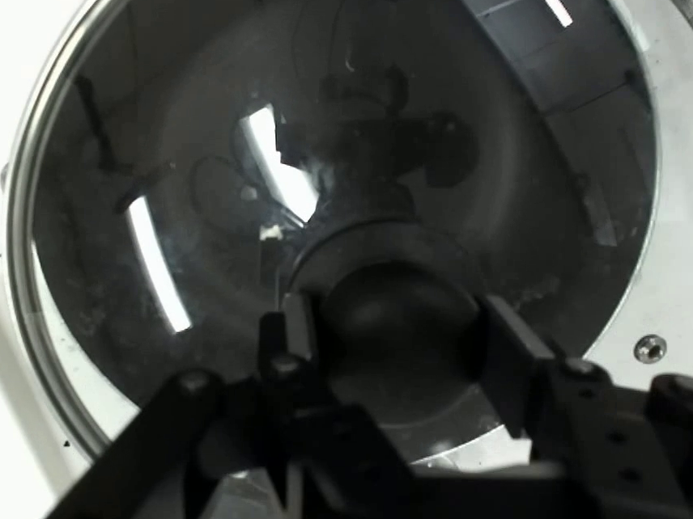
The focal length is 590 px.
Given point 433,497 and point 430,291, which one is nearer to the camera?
point 433,497

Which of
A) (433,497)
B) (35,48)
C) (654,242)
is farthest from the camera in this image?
(654,242)

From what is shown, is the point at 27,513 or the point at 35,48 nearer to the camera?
the point at 35,48

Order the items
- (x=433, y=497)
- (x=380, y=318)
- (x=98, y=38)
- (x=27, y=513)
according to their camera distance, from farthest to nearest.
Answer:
(x=27, y=513), (x=98, y=38), (x=380, y=318), (x=433, y=497)

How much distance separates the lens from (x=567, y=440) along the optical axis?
10.6 centimetres

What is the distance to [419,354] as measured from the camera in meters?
0.156

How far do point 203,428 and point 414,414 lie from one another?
0.074 metres

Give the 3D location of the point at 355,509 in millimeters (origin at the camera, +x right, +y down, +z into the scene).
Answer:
(1, 35, 82)

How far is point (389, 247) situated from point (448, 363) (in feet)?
0.118

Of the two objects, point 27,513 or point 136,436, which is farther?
point 27,513

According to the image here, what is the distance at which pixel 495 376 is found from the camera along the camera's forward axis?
157mm

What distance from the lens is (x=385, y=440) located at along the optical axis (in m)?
0.096

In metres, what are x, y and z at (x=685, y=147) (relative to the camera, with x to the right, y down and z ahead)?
(0.185, -0.062, 0.351)

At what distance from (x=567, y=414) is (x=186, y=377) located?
7.0 cm

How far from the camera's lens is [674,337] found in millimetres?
393

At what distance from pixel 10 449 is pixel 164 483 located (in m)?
0.391

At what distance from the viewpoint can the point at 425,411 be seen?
161 mm

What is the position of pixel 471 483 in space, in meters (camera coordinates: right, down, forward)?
(0.020, 0.036, 0.097)

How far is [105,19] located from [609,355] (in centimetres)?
34.7

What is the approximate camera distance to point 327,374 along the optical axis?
0.156 metres

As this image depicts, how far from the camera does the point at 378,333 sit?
15.4 cm

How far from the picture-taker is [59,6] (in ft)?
0.963

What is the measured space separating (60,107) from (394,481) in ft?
0.608
